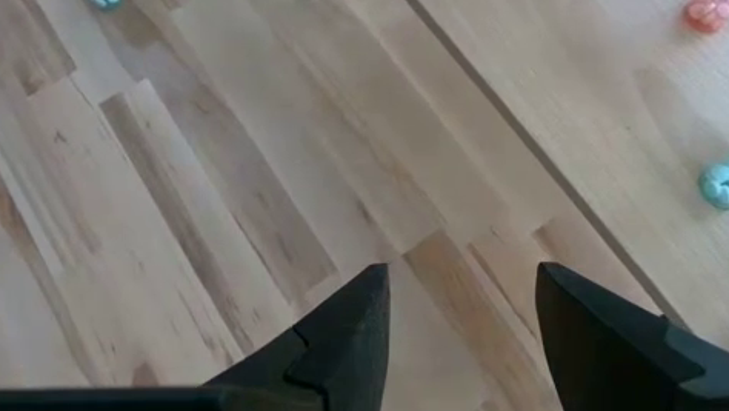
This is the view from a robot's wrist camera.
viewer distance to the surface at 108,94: 43.4 centimetres
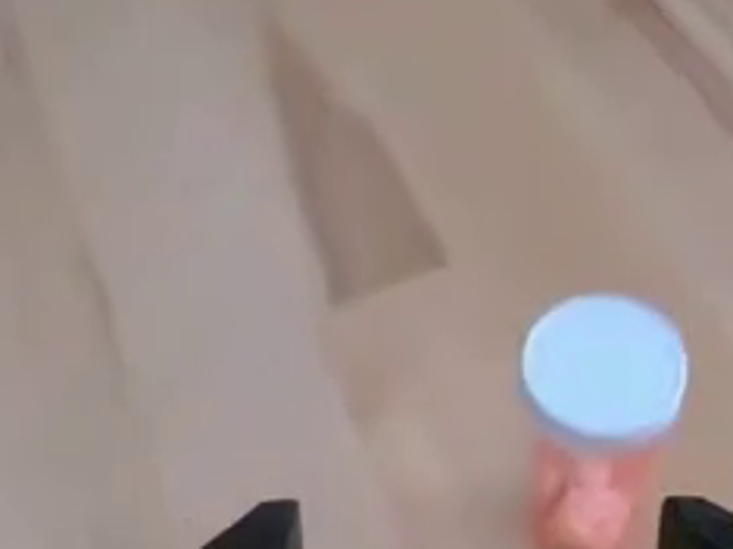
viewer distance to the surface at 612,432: 15.2 centimetres
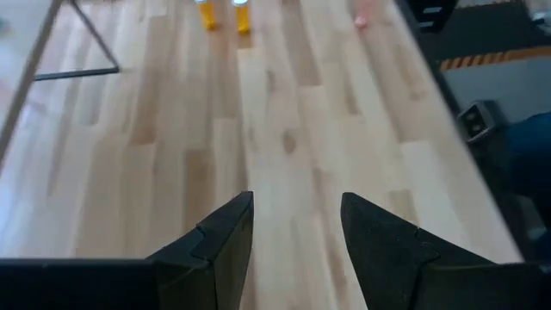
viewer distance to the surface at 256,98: 44.0 centimetres
